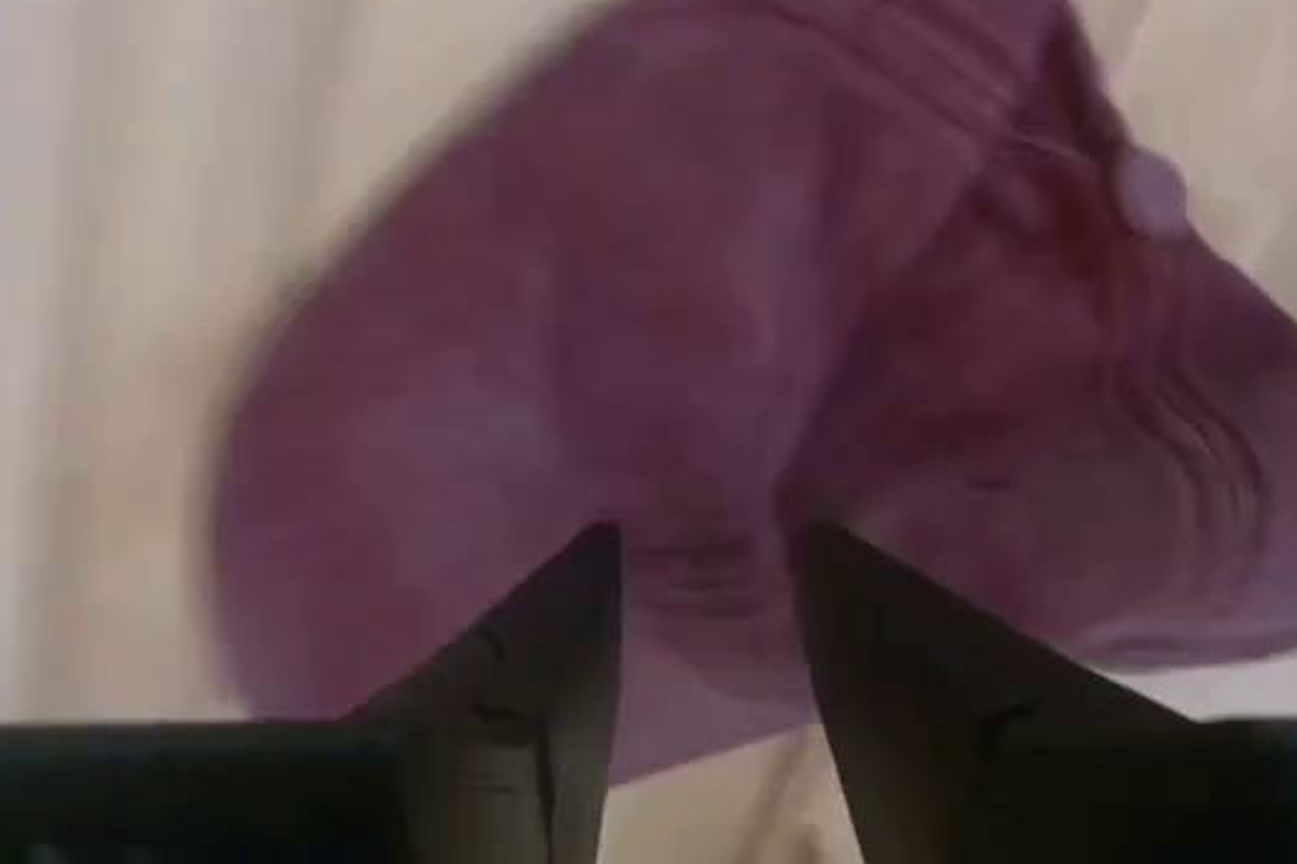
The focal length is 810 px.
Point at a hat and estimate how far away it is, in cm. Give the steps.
Location: (852, 339)
Endpoints: (223, 457), (1226, 262)
Span in the image = √((1226 − 223)² + (457 − 262)²) = 1022 px
Physical span ≈ 19.3 cm
Distance from the camera = focal length × physical span / span in the image = 810 × 19.3 / 1022 = 15.3 cm
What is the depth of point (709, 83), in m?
0.142
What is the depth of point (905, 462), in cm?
15.4
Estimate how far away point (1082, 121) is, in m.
0.146
